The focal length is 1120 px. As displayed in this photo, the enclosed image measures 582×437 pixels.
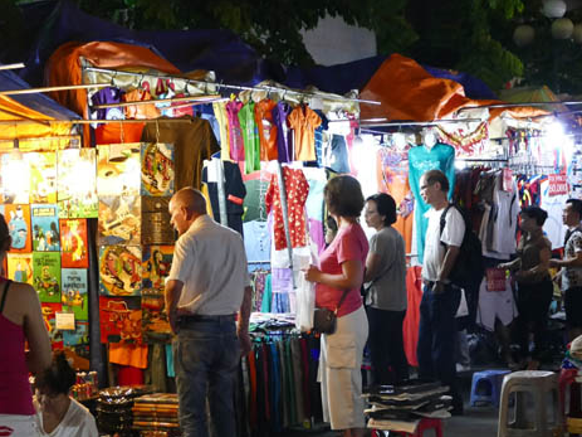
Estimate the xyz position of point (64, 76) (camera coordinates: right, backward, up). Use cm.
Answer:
(-173, -865, 108)

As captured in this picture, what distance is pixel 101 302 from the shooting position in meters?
8.58

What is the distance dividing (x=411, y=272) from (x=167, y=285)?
16.4 ft

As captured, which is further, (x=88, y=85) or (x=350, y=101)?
(x=350, y=101)

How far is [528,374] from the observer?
27.6 ft

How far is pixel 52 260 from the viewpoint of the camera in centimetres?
881

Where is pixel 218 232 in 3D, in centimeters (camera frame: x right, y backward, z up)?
(-48, -736, -9)

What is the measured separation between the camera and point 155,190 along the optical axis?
8.37 m

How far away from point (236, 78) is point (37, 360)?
5.57 metres

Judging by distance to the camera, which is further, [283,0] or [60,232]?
[283,0]

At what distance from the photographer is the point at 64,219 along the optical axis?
8.72 m

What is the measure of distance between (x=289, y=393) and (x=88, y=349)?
5.80 feet

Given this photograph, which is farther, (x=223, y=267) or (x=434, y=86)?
(x=434, y=86)

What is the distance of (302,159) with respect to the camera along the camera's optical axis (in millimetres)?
9892

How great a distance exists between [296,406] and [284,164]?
2.08m

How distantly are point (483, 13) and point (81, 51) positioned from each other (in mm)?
11523

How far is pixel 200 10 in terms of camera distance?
45.2 feet

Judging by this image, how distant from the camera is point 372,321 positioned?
9.39 meters

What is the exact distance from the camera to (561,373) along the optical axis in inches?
353

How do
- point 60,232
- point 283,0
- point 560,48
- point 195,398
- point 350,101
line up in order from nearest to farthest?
1. point 195,398
2. point 60,232
3. point 350,101
4. point 283,0
5. point 560,48

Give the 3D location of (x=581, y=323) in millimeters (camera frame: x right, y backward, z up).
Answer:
(3131, -11915, -1123)

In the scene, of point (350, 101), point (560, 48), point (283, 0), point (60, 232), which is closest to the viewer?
point (60, 232)

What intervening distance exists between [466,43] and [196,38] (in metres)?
9.76
